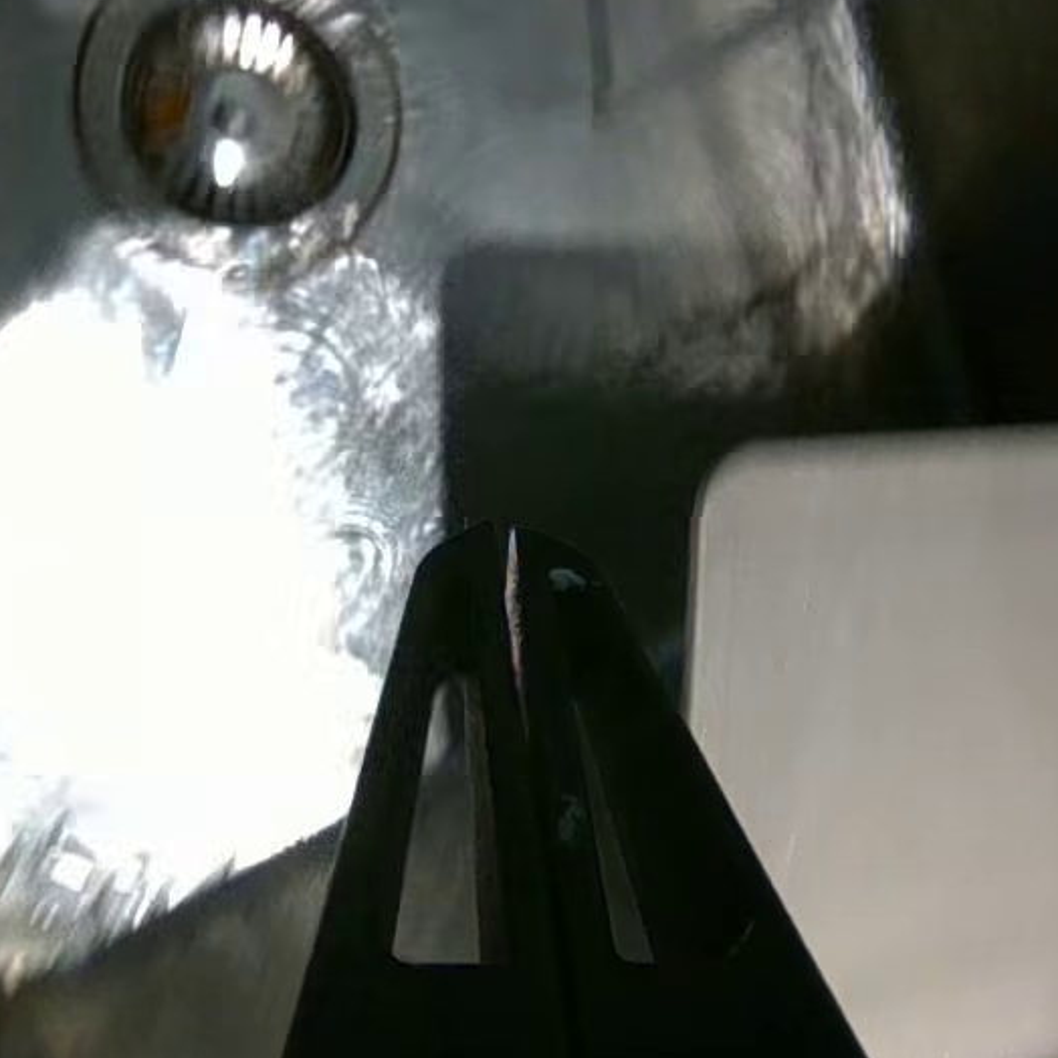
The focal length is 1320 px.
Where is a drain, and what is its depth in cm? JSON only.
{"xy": [233, 65], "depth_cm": 45.1}
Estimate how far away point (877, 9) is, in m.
0.47
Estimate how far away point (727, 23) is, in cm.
48.8
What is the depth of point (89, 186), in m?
0.45
